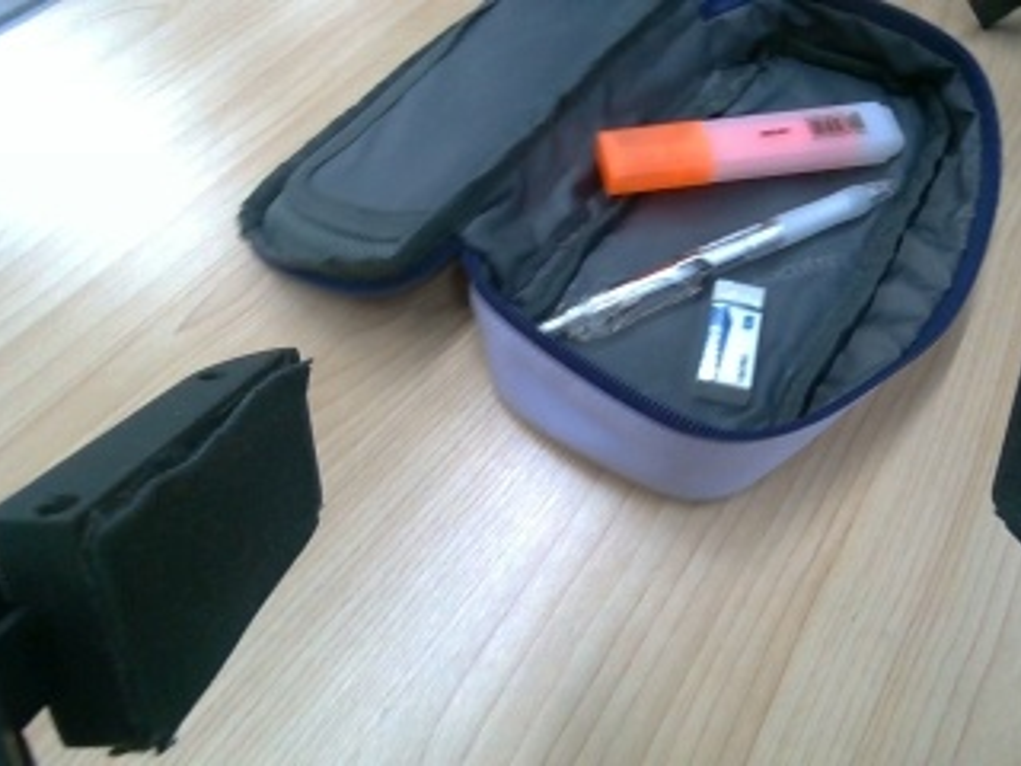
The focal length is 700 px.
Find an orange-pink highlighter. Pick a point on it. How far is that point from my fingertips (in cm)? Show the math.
Where the fingertips would meet: at (674, 395), depth ≈ 11.2 cm
Orange-pink highlighter: at (671, 154), depth ≈ 25.3 cm
Ahead = object depth - fingertip depth = 25.3 - 11.2 = 14.1 cm
Right of the fingertips ≈ 1.2 cm
Down from the fingertips ≈ -8.5 cm
Distance = √(ahead² + right² + down²) = √(14.1² + 1.2² + (-8.5)²) = 16.5 cm
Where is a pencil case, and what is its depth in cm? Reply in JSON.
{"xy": [445, 177], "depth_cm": 23.9}
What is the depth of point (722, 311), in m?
0.23
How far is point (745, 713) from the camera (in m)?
0.19
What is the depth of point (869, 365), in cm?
21.7
